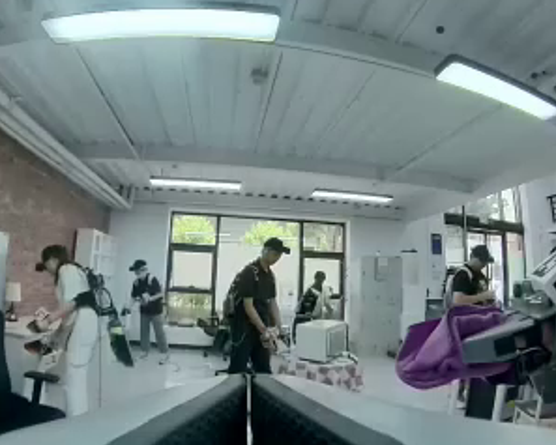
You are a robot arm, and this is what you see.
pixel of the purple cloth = 453,346
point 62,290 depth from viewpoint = 1.81 m.
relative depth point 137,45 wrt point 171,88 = -0.60 m.
